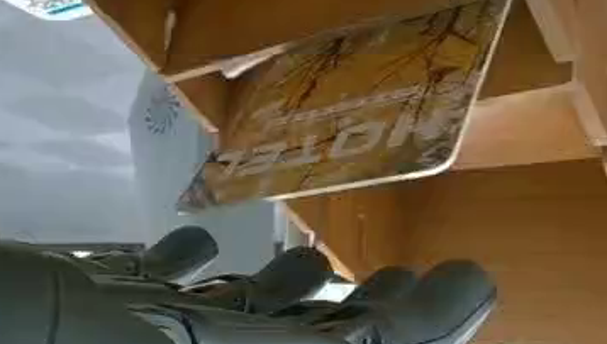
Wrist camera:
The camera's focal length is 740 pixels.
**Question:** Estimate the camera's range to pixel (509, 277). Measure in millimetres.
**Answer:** 246 mm.

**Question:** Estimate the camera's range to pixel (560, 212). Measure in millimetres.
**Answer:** 244 mm.

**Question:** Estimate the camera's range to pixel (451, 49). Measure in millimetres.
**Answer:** 134 mm.

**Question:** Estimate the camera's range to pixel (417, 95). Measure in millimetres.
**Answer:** 129 mm.

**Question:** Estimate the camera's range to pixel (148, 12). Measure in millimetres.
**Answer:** 185 mm.

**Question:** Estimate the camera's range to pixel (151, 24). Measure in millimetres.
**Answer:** 185 mm.

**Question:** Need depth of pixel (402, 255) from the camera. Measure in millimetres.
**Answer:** 269 mm.

